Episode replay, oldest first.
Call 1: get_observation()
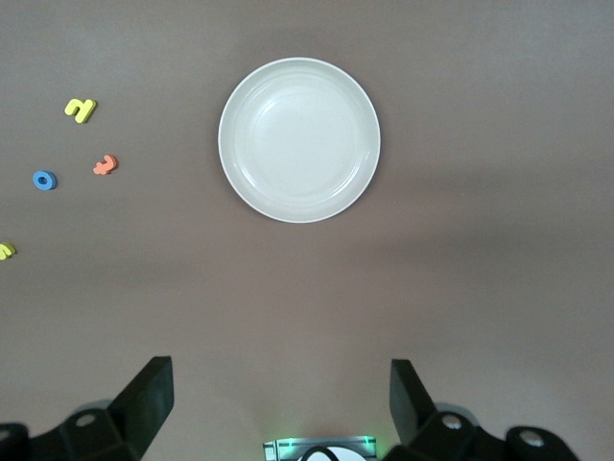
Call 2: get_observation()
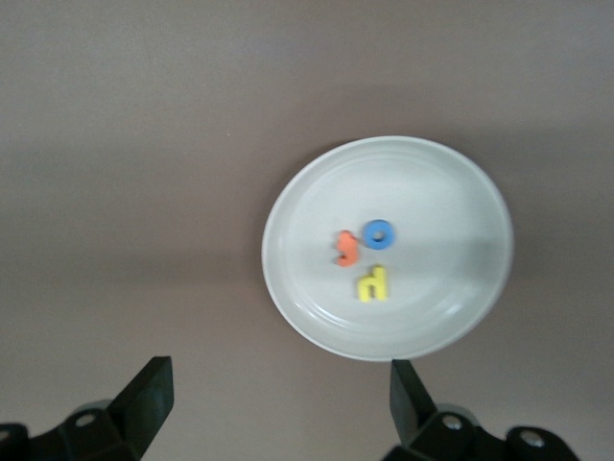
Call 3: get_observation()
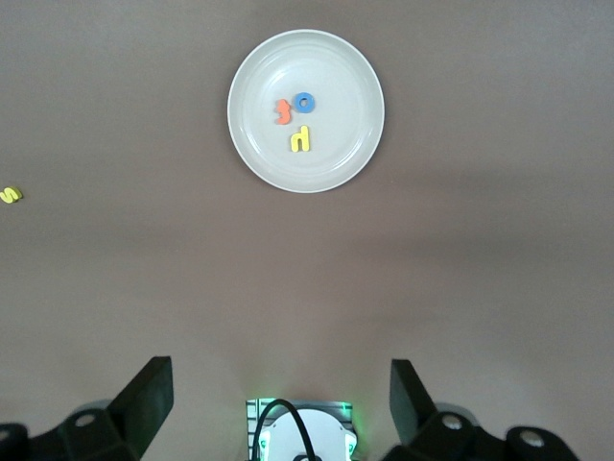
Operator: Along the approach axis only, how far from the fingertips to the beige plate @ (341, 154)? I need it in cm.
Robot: 35.2 centimeters.
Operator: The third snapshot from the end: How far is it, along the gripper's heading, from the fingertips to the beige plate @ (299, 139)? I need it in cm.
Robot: 32.3 centimeters more.
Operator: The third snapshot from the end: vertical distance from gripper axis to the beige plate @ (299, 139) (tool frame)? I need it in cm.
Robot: Moving 14.0 centimeters up aligns it.
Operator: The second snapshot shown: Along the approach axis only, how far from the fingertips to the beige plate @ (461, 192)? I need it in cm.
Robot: 13.4 centimeters more.
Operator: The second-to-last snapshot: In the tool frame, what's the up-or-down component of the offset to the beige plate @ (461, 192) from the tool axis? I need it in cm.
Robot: I'd say 7.5 centimeters up.
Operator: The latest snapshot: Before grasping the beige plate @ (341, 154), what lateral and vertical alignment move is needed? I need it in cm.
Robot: 5.8 centimeters right and 12.4 centimeters up.
